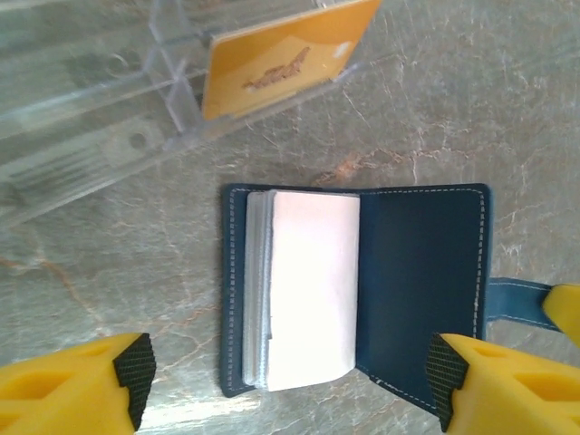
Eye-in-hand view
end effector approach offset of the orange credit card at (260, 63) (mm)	83
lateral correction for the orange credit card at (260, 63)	left
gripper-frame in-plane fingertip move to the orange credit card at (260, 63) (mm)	left: 12, then up: 66
